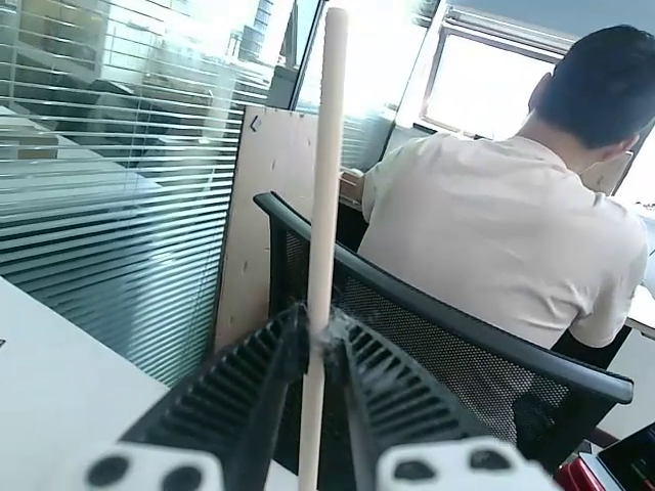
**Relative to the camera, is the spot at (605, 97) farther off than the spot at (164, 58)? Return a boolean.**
false

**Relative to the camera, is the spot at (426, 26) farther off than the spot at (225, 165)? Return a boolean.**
true

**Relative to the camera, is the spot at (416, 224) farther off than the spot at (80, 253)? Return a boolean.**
false

